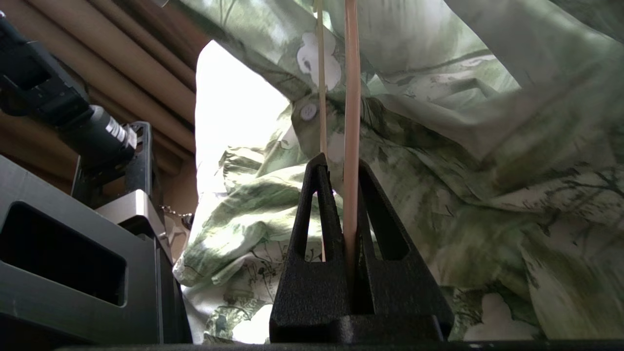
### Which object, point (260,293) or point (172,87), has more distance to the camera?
Point (172,87).

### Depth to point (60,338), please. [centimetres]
About 25.9 centimetres.

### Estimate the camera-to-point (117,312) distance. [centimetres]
About 32.5 centimetres.

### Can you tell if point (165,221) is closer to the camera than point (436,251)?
No.

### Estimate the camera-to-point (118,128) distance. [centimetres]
About 57.2 centimetres.

